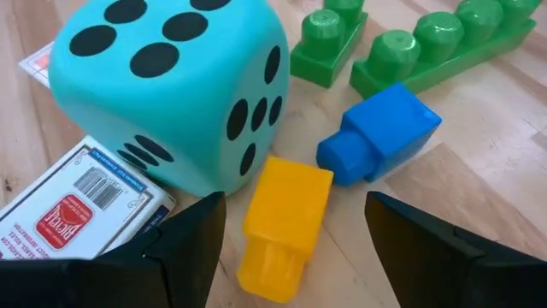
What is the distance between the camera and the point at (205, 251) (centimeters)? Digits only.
8.1
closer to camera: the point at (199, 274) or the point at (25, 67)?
point at (199, 274)
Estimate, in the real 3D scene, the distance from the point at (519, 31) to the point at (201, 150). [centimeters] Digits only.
22.0
